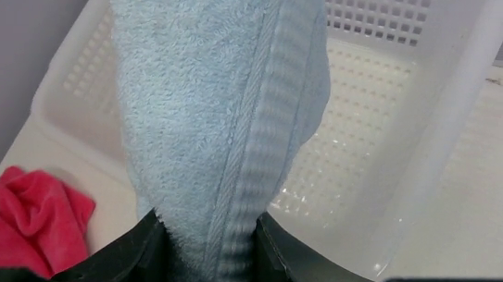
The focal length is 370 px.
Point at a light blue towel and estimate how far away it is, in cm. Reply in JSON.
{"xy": [220, 16], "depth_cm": 10.0}
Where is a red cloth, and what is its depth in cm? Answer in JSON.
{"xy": [24, 219], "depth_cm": 40.4}
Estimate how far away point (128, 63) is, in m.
0.112
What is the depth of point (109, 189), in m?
0.421
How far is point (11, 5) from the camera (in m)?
0.472
